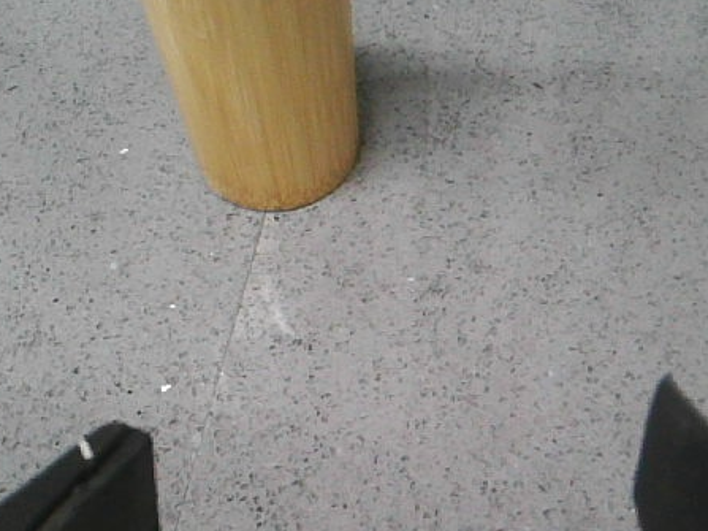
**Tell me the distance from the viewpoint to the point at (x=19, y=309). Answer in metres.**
0.349

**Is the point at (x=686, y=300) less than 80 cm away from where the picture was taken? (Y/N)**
Y.

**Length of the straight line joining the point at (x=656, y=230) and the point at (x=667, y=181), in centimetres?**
3.0

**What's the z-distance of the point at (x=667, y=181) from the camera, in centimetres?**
36.4

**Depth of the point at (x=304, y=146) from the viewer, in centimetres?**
33.7

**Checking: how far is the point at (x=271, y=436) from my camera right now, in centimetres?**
31.0

